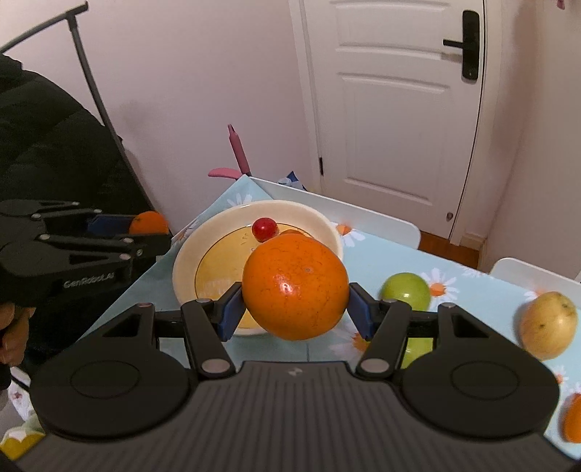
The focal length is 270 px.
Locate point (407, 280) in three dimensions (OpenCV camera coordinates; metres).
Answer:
(0.108, 0.054, 0.236)

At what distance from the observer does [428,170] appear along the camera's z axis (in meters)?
1.116

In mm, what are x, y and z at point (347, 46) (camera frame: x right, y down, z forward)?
(230, -749, 960)

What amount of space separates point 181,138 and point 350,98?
2.498 feet

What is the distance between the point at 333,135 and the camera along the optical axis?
1309mm

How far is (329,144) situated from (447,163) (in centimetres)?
60.1

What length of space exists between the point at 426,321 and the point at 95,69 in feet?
2.625

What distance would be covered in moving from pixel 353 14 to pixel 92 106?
99.8 centimetres

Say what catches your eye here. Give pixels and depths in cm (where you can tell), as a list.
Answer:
- daisy-print tablecloth (381, 254): 32.2 cm
- yellowish pear-like fruit (548, 324)

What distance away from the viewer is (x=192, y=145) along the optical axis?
83.3cm

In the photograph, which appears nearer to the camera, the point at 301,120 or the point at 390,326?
the point at 390,326

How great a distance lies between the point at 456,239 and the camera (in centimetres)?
123.0

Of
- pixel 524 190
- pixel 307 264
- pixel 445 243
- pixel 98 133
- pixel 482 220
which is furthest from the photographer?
pixel 445 243

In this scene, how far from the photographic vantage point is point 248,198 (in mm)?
404

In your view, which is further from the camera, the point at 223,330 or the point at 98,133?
the point at 98,133

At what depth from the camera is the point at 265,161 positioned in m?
1.177

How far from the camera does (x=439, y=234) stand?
1289 millimetres

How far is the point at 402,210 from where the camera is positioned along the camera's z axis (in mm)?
1346
